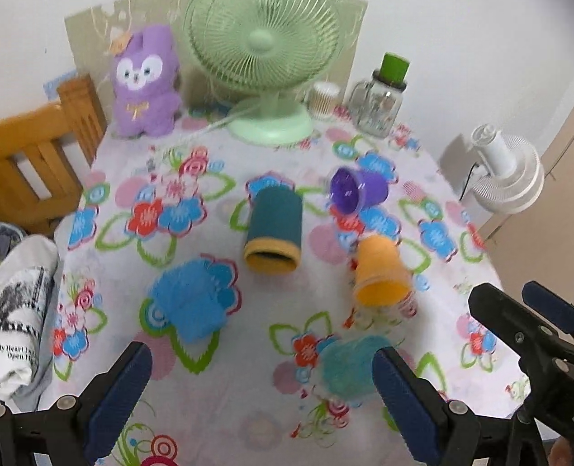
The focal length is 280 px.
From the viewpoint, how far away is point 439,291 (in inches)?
14.46

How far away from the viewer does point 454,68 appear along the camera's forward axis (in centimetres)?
56.8

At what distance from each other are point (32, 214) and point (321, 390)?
2.976 ft

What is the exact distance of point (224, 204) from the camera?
403 millimetres

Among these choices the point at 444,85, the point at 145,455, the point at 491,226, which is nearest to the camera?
the point at 145,455

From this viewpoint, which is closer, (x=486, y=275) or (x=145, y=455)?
(x=145, y=455)

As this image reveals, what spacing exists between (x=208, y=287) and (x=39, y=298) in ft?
1.34

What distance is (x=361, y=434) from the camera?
0.24 metres

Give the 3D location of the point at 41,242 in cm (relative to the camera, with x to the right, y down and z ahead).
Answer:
(-57.3, 0.3, 46.7)

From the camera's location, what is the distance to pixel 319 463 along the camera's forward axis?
0.725 feet

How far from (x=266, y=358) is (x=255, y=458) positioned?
0.380ft

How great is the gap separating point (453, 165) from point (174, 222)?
990 millimetres

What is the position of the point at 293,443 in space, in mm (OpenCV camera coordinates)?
(13, 220, 233)

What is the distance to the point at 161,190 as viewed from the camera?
0.41 meters

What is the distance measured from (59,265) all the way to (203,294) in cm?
47.1

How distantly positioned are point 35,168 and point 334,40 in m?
0.73

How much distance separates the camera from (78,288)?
0.29 m

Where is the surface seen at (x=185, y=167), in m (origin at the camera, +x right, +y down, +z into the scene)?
(-0.168, -0.115, 0.441)

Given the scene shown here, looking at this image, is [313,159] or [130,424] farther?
[313,159]

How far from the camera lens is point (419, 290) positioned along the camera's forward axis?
36.3 centimetres

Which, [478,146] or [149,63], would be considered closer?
[149,63]

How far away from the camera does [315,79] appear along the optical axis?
37.9 cm

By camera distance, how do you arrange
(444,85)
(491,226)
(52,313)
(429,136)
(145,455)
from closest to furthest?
1. (145,455)
2. (52,313)
3. (444,85)
4. (429,136)
5. (491,226)
